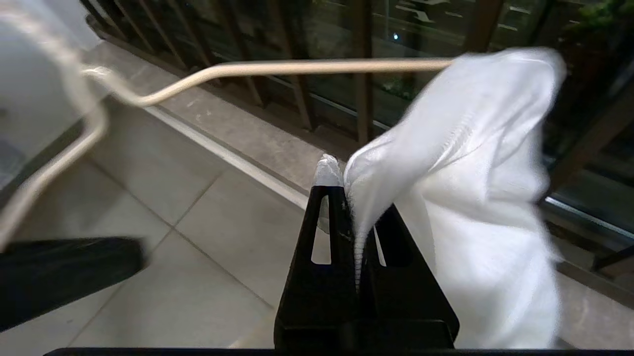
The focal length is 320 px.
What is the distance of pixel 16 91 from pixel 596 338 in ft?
5.00

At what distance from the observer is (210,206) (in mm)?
948

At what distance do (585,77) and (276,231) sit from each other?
0.73 m

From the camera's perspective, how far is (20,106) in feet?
3.32

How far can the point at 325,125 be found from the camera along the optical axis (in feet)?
2.09

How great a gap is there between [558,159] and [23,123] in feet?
4.65

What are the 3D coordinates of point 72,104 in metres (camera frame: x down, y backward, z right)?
(-0.261, -1.127, -0.871)

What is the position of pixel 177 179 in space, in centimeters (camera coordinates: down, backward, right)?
(0.4, -100.8, -44.2)

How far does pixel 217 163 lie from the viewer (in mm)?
1012

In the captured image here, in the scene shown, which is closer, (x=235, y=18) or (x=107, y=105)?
(x=235, y=18)

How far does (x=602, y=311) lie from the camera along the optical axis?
18.42 inches

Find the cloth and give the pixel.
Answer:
(485, 198)

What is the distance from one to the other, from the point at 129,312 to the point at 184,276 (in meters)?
0.17

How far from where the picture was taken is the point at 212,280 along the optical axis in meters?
0.85

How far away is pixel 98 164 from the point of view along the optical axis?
3.613 ft

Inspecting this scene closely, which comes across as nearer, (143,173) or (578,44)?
(578,44)

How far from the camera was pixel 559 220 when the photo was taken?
19.18 inches

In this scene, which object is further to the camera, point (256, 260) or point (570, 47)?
point (256, 260)
